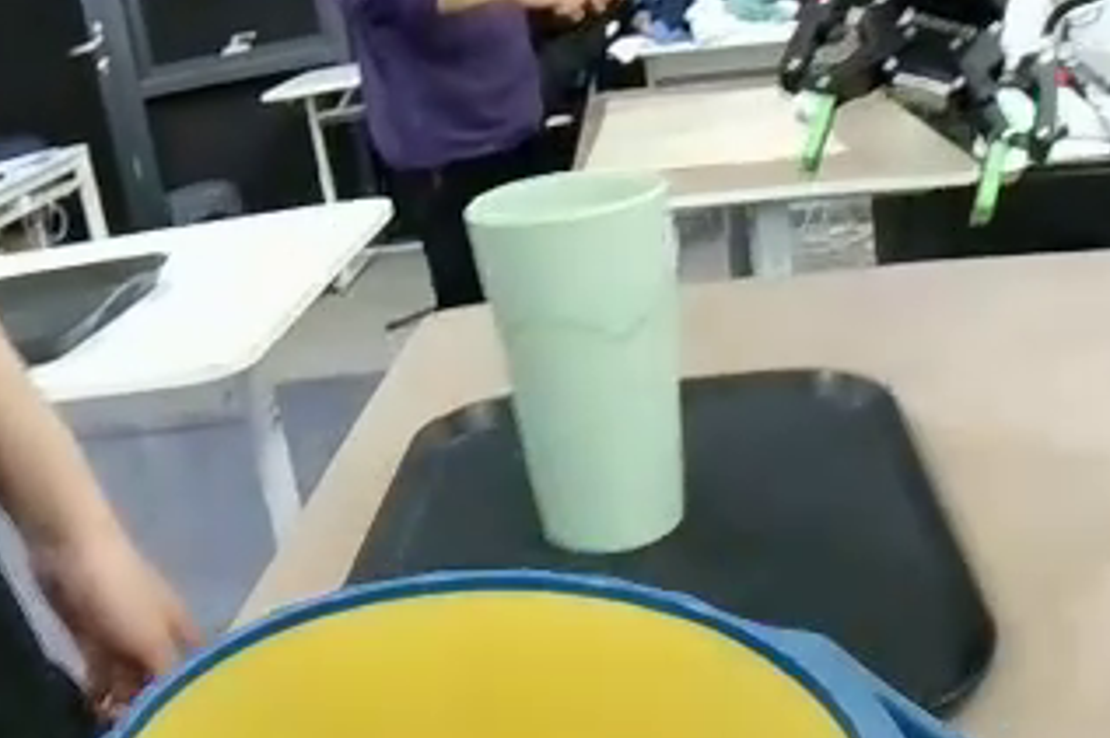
Do you know how wide the tumbler located at (590, 355) is? (Unit: inches) Tell me briefly.
The tumbler located at (590, 355) is roughly 3.0 in across.

I need the length of the tumbler located at (590, 355). (Unit: inches) Tell me briefly.
The maximum extent of the tumbler located at (590, 355) is roughly 6.9 in.

Looking at this photo, what's the depth of the tumbler located at (590, 355)? (Unit: inches) Tell me briefly.
Looking through the camera, the tumbler located at (590, 355) is about 20.7 in away.

